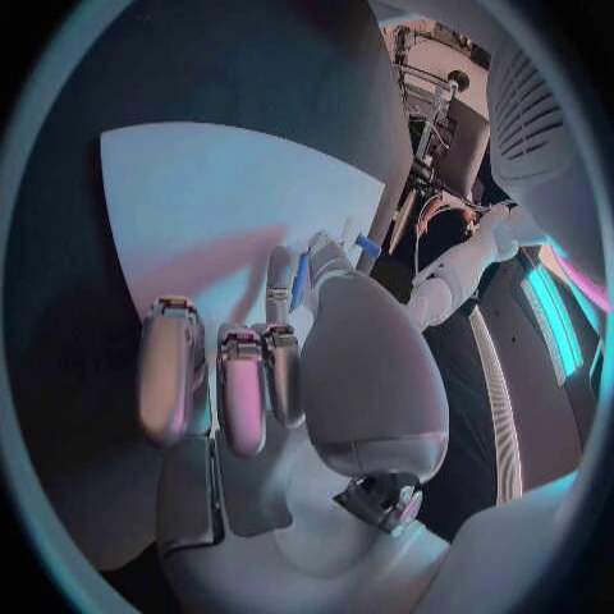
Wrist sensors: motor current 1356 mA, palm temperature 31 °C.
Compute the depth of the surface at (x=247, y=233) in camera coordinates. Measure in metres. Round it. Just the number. 0.10
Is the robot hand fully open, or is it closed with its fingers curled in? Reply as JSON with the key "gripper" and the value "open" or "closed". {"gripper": "closed"}
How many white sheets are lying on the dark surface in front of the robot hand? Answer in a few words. One white sheet.
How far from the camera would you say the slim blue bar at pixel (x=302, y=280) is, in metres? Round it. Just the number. 0.17
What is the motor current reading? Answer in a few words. 1356 mA
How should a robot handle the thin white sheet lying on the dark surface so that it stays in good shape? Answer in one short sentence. Hold it lightly and keep it flat so it doesn't crease or tear.
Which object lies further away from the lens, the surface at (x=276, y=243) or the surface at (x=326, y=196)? surface at (x=326, y=196)
